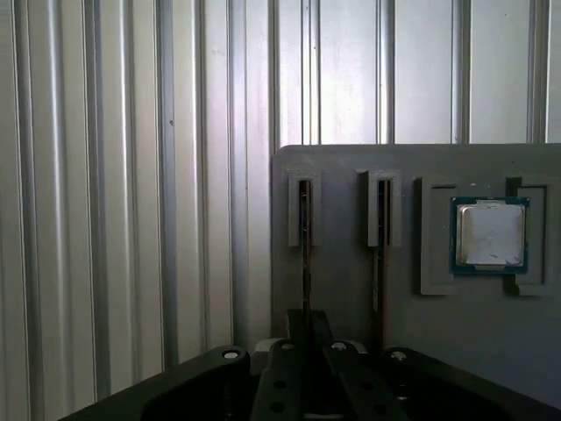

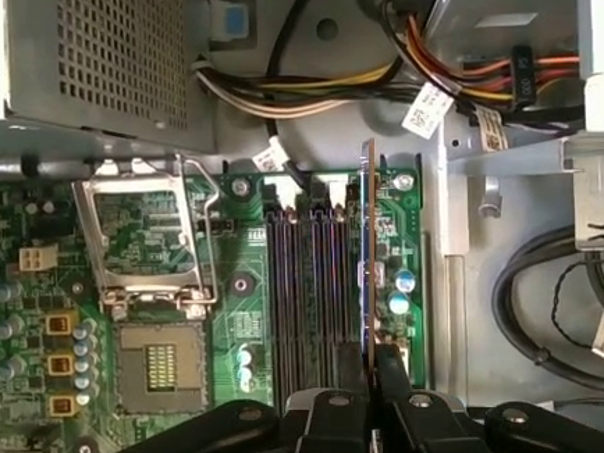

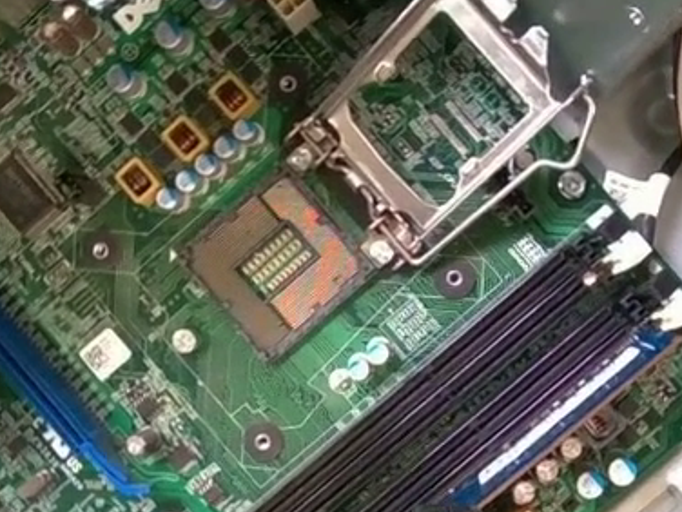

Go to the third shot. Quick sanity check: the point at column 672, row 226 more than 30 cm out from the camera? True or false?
false
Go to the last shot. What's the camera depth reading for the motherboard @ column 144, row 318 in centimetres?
22.1 cm.
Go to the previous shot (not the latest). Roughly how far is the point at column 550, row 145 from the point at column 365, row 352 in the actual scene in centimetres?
Somewhere around 8.7 cm.
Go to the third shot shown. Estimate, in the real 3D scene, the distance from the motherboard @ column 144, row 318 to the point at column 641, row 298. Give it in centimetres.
~14.4 cm
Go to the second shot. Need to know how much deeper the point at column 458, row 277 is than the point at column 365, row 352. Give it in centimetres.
My estimate is 8.8 cm.
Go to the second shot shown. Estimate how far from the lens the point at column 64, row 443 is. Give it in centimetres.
Roughly 26.5 cm from the viewpoint.
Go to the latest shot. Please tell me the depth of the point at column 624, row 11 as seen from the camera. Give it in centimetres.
About 14.3 cm.
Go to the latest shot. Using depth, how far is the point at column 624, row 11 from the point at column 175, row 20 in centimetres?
Close to 12.8 cm.
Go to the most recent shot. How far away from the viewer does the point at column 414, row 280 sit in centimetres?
That's 21.1 cm.
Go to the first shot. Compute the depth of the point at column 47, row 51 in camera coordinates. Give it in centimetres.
That's 18.8 cm.
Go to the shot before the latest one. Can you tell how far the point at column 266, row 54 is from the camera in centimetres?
It's 25.0 cm away.
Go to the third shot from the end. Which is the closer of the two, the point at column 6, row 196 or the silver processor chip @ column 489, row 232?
The closer one is the silver processor chip @ column 489, row 232.
